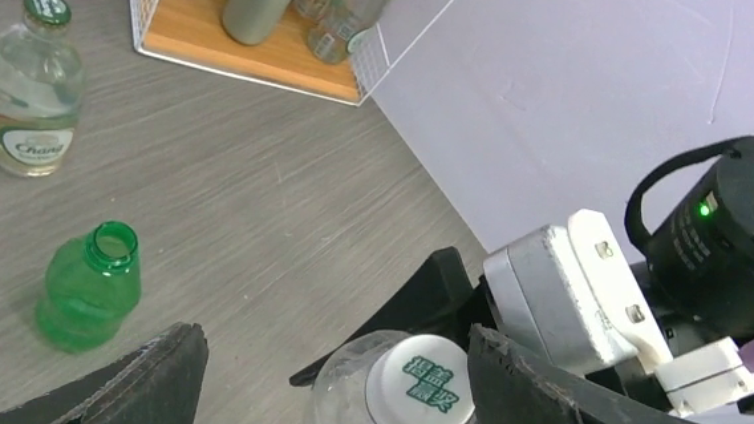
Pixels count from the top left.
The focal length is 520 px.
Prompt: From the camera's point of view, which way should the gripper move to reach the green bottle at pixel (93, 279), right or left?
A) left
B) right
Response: A)

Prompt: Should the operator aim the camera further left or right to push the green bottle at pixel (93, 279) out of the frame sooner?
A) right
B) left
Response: A)

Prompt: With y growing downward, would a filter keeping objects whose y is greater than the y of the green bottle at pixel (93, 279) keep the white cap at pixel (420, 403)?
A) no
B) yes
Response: B)

